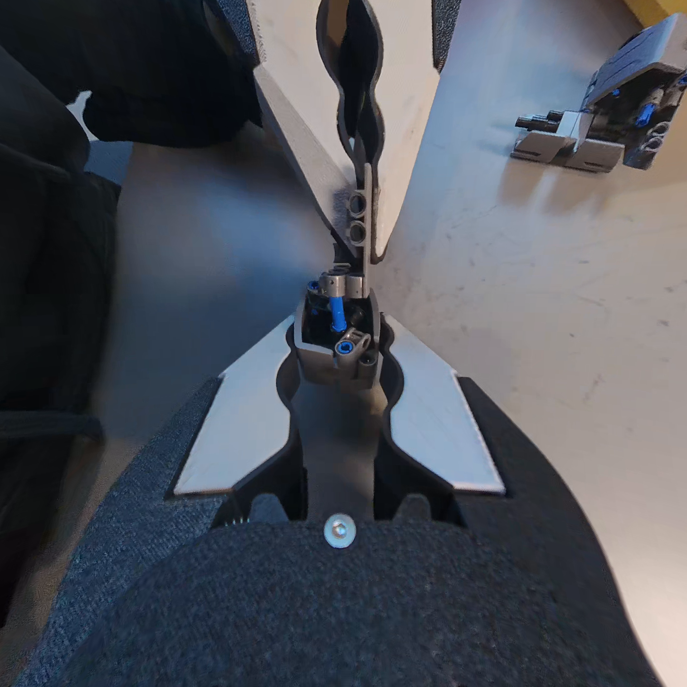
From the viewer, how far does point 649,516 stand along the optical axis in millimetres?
125

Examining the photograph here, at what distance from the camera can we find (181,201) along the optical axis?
0.23 meters

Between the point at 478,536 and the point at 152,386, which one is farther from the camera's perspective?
the point at 152,386

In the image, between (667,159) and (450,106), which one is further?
(450,106)

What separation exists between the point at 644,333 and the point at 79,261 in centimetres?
32.6

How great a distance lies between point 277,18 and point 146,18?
174 millimetres

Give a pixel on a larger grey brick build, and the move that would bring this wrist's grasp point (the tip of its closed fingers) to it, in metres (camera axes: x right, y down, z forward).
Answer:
(609,118), offset (0.155, -0.117, 0.015)

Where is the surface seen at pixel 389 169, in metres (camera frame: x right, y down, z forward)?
(0.015, -0.058, 0.095)

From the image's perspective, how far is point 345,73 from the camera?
0.393ft

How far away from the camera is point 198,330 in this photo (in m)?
0.19

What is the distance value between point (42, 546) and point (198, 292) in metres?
0.17

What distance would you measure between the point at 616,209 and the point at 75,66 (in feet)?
1.19

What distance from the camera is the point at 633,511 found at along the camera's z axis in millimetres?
126

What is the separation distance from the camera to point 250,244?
0.664 ft

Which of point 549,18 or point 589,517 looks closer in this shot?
point 589,517

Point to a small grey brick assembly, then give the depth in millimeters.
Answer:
(336, 356), 107 millimeters

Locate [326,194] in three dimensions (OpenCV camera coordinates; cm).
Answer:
(-0.6, -4.9, 9.6)

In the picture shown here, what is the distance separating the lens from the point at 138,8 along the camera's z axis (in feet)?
0.57

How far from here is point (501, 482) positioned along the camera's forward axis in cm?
6.3
